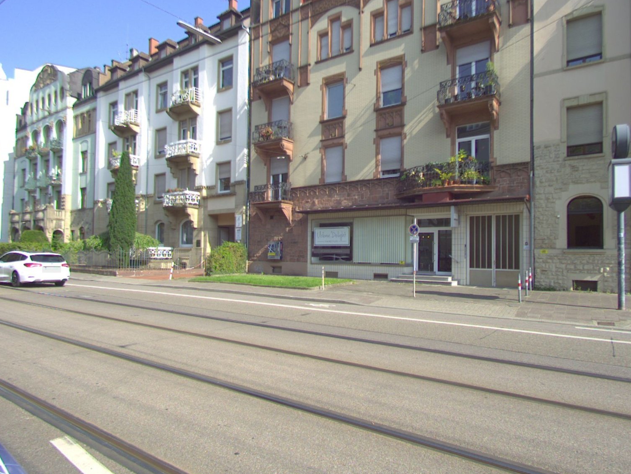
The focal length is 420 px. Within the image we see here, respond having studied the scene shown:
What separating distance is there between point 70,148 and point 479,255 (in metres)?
40.3

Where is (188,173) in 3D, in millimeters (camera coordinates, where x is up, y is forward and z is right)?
(4398, 30139, -9102)

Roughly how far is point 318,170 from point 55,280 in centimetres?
1353

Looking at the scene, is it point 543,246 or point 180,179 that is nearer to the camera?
point 543,246

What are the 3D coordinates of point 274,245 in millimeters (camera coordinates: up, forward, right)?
(-465, 24628, -2374)

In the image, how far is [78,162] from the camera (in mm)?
40767

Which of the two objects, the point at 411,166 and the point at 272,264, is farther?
the point at 272,264

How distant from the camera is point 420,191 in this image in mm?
18689

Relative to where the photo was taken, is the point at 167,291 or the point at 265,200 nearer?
the point at 167,291

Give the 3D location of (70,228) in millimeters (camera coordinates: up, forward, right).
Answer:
(795, 41238, -23933)

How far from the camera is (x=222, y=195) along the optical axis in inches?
1082

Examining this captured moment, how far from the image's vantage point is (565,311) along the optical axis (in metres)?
11.7

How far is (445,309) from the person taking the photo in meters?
12.6

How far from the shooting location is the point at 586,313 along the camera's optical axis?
1135 cm

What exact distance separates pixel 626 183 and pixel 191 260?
25034 mm

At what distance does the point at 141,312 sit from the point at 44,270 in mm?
8460

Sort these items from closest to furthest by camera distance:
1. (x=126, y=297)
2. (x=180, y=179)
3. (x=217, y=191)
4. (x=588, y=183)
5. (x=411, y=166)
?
(x=126, y=297), (x=588, y=183), (x=411, y=166), (x=217, y=191), (x=180, y=179)

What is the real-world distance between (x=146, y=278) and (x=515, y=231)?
19319mm

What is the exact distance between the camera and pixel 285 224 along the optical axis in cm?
2461

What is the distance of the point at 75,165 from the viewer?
4106 centimetres

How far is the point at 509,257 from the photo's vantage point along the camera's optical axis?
17.5m

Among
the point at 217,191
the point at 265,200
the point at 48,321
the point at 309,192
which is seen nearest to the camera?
the point at 48,321

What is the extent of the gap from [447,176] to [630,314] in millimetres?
9109
